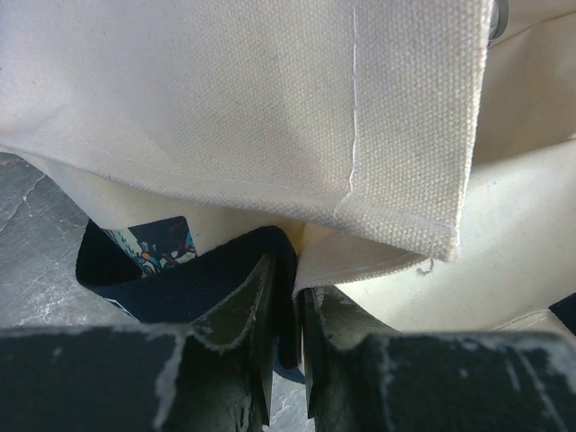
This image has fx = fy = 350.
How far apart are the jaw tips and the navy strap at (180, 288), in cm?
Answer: 4.5 centimetres
